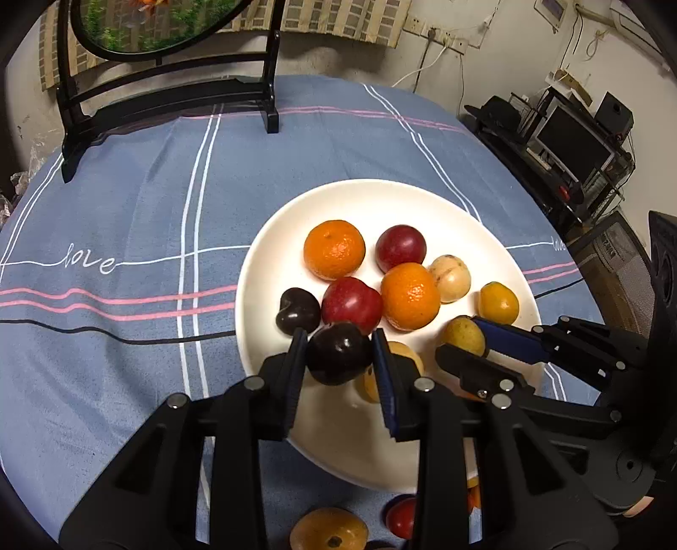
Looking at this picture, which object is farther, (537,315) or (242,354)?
(537,315)

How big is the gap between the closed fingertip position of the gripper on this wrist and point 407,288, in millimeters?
57

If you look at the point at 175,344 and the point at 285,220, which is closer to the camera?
the point at 175,344

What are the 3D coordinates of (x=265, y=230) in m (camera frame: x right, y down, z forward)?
(-0.050, -0.027, 0.175)

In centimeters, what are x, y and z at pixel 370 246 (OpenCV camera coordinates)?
(2.8, -1.9, 22.4)

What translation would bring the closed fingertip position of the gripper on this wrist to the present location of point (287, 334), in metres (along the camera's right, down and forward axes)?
(-0.031, 0.006, 0.026)

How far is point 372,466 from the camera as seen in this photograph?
0.378 ft

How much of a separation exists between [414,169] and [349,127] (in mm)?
122

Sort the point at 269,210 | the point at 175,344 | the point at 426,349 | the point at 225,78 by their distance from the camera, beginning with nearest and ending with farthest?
the point at 175,344, the point at 426,349, the point at 269,210, the point at 225,78

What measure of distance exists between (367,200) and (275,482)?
9.31 inches

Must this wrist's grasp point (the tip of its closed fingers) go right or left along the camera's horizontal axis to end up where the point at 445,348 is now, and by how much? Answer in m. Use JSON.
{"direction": "right", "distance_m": 0.059}

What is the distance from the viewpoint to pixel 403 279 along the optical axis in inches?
6.39

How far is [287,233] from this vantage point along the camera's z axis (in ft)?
0.62

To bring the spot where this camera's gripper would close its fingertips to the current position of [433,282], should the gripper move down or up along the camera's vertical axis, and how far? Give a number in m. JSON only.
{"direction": "up", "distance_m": 0.026}

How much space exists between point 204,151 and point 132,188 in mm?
101

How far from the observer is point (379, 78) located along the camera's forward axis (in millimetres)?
873

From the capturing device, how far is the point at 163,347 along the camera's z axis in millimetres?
147

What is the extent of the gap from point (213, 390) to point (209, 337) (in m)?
0.04

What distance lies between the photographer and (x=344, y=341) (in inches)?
4.27

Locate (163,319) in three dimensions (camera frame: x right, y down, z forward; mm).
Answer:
(-127, 37, 156)

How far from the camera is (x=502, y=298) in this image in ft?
0.60

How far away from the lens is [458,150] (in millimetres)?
379

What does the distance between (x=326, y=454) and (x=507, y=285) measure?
0.716ft

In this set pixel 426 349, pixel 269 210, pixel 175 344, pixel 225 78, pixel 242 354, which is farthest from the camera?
pixel 225 78

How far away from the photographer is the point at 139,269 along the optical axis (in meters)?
0.17

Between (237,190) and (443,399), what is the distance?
248 millimetres

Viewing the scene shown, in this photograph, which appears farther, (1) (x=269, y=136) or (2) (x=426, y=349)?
(1) (x=269, y=136)
